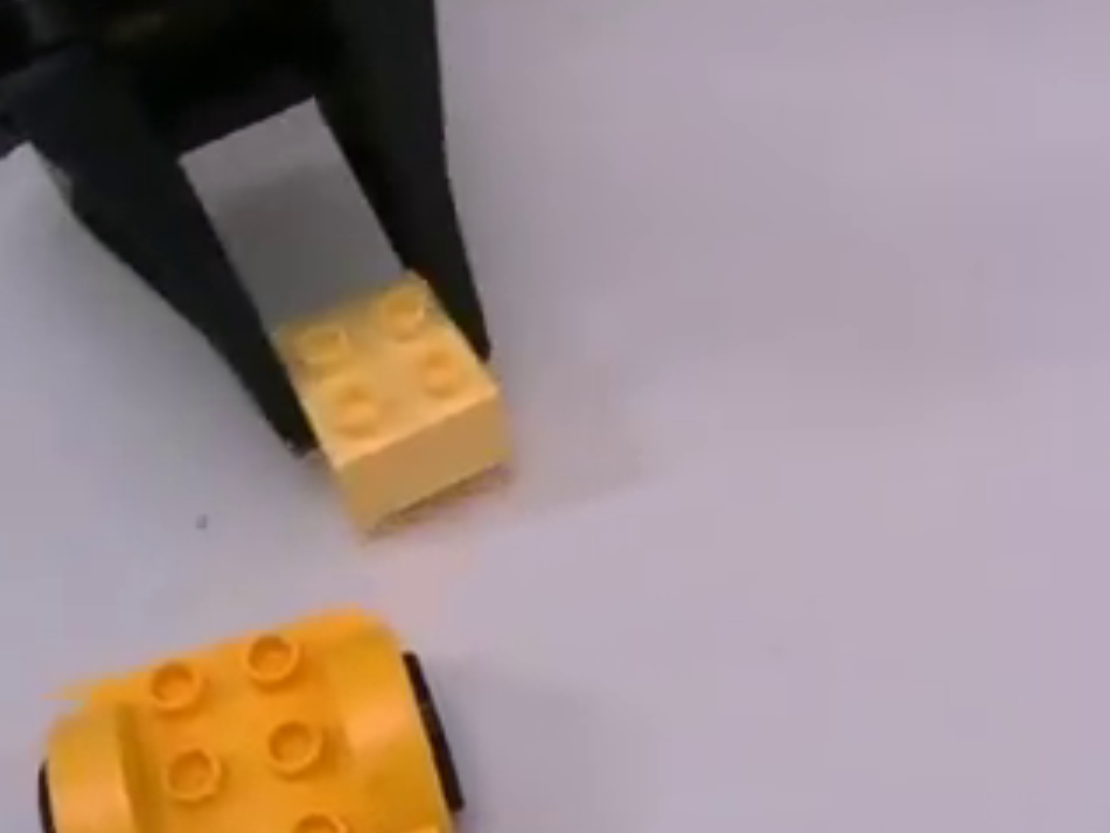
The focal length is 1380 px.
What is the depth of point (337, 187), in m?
0.319
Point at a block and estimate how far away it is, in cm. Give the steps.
Position in the image: (400, 404)
Opposite edges: (360, 301), (440, 491)
Size in pixels = √((440 − 360)² + (491 − 301)²) = 206 px
True size ≈ 3.8 cm
Depth = focal length × true size / size in pixels = 1380 × 3.8 / 206 = 25.5 cm
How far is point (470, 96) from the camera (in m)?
0.333
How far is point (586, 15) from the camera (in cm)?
34.8
